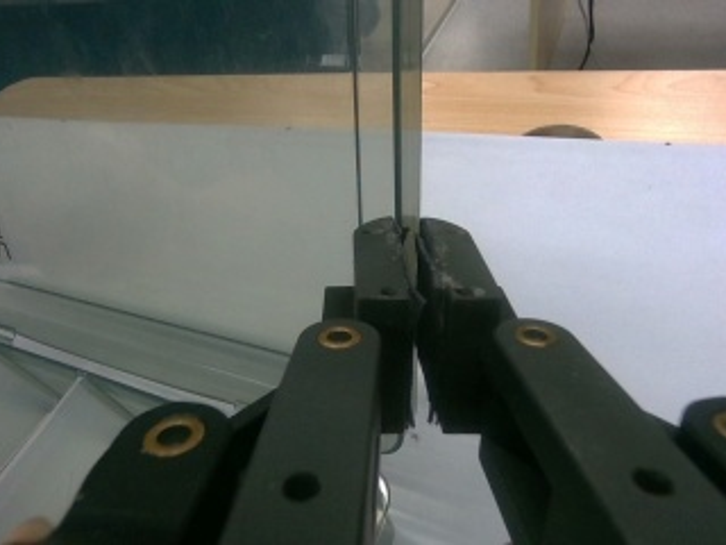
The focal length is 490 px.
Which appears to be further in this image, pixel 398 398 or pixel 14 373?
pixel 14 373

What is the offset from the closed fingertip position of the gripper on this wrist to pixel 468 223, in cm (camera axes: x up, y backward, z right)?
(2.8, -10.4, 3.6)

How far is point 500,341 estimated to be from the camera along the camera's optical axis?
7.2cm

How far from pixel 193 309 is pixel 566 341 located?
12.5cm

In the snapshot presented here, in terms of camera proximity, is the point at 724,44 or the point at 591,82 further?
the point at 724,44

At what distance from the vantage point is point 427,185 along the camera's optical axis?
0.24 metres

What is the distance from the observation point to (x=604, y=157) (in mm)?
225

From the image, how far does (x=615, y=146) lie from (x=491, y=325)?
0.19 m

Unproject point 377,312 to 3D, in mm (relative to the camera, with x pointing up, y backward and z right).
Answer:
(-6, -79, 2)

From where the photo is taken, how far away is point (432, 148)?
10.13 inches

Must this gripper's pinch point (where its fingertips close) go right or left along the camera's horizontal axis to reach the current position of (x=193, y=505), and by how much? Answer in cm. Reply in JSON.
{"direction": "left", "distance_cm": 2.8}

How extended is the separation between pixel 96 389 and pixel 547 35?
1.66 m

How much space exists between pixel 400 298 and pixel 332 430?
29mm

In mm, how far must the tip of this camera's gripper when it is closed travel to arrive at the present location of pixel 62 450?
114

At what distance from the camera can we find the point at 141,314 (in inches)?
6.94

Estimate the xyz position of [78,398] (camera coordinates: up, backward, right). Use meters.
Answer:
(-0.037, -0.147, -0.085)

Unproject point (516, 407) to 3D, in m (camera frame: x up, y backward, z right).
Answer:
(-0.018, -0.064, 0.020)

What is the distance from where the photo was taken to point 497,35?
6.003 ft

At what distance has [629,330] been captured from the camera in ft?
0.55

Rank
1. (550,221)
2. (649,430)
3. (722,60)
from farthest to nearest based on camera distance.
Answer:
(722,60), (550,221), (649,430)

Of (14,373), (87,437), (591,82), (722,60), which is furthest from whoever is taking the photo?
(722,60)

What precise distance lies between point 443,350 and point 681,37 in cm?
190.6

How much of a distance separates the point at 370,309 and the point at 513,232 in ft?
0.47

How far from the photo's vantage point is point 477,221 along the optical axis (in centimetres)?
21.6

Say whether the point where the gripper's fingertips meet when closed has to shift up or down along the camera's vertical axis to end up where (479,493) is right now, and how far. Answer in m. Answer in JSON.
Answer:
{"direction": "down", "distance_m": 0.059}

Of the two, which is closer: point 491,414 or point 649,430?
point 649,430

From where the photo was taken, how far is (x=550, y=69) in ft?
5.09
